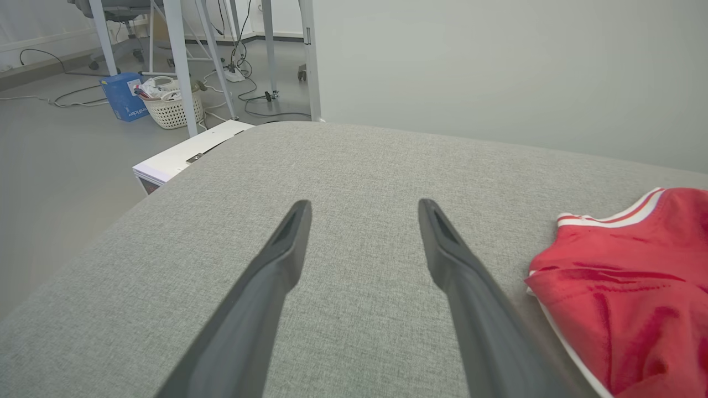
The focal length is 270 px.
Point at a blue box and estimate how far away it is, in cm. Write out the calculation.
Pixel: (124, 100)
Edge pixels: (118, 74), (132, 120)
Apparent size = sqrt((132 - 118)**2 + (120 - 74)**2) = 48 px
Real size ~ 20.8 cm
Depth = focal length * real size / apparent size = 270 * 20.8 / 48 = 117.0 cm
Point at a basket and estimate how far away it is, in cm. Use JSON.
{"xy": [166, 111], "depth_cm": 114.1}
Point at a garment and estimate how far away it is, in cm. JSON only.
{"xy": [618, 279], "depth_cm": 15.8}
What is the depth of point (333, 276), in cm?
19.7
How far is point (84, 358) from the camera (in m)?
0.158
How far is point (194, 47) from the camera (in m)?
2.434
